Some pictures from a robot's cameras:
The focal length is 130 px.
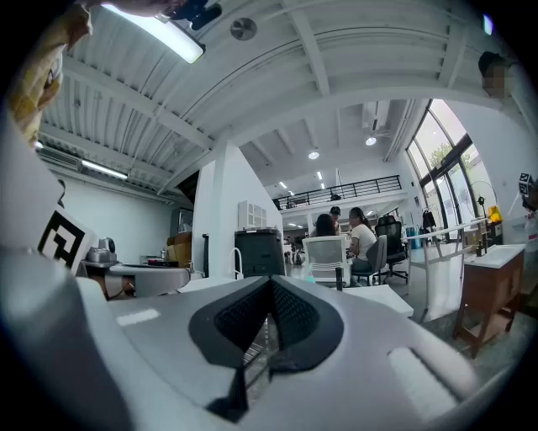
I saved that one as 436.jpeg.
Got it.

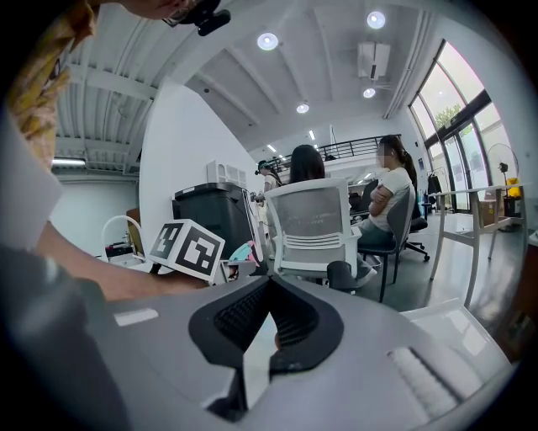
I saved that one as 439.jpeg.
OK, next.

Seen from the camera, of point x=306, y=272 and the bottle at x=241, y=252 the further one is point x=306, y=272.
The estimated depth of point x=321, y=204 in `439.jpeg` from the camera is 0.59 metres.
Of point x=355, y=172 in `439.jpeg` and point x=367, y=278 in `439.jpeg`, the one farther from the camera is point x=355, y=172 in `439.jpeg`.
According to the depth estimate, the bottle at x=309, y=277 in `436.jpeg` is 0.81 metres from the camera.
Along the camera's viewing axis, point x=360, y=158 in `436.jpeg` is 4.81 metres out.
